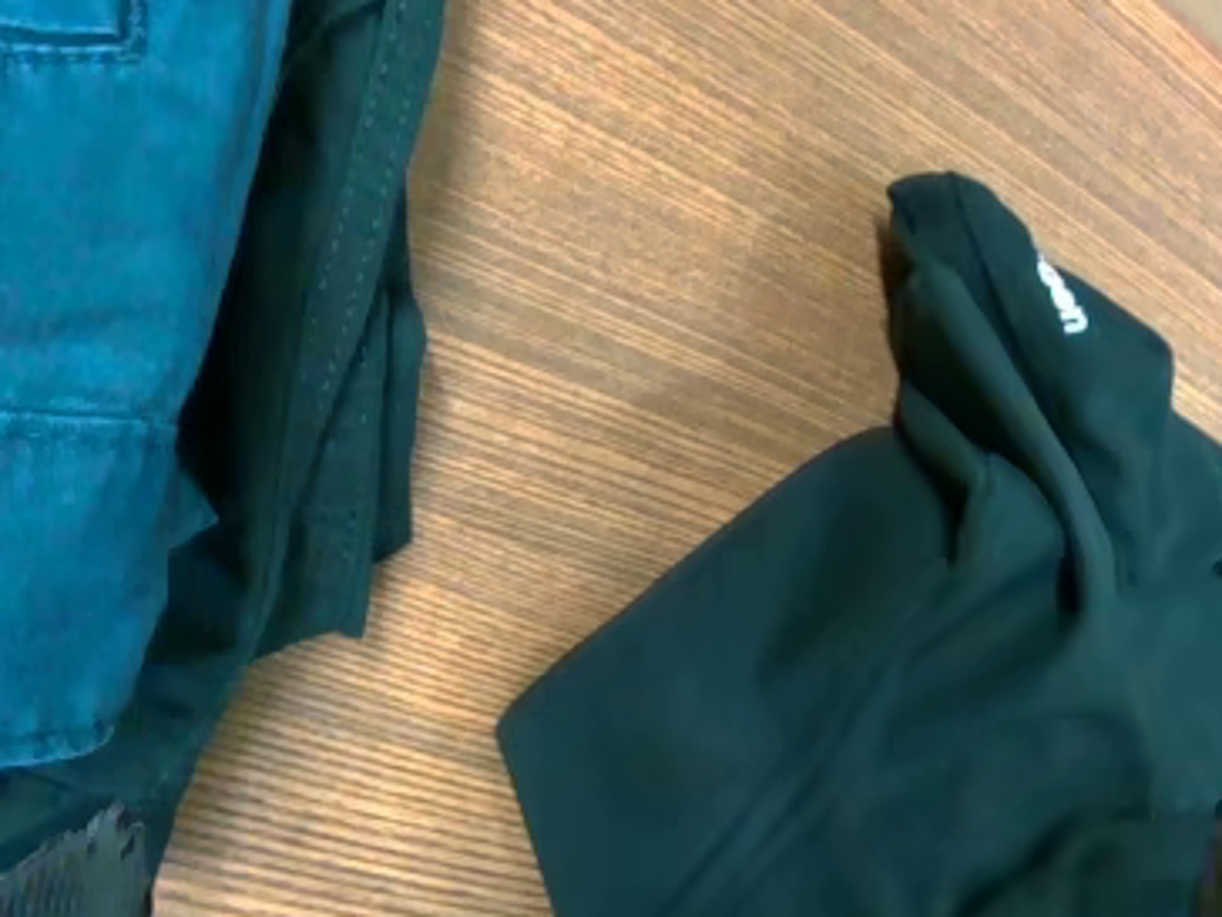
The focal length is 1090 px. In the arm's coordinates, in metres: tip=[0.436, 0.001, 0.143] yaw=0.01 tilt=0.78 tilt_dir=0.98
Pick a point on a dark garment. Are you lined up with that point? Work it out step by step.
Dark garment: pixel (874, 764)
Spot straight below the gripper: (315, 730)
Error right in the picture ≈ 0.128 m
Error up in the picture ≈ -0.009 m
Picture right, in the arm's axes = (cos(yaw), sin(yaw)) = (cos(0.01), sin(0.01)) = (1.000, 0.010)
Picture up, in the arm's axes = (-sin(yaw), cos(yaw)) = (-0.010, 1.000)
Move = error right × picture right + error up × picture up = 0.128 × (1.000, 0.010) + (-0.009) × (-0.010, 1.000) = (0.128, -0.008) m
Target = tip + move = (0.436, 0.001) + (0.128, -0.008) = (0.564, -0.007) m
Distance to move = √(0.128² + (-0.008)²) = 0.128 m
Lined up (within 0.02 m)? 0.128 ≥ 0.02, so no
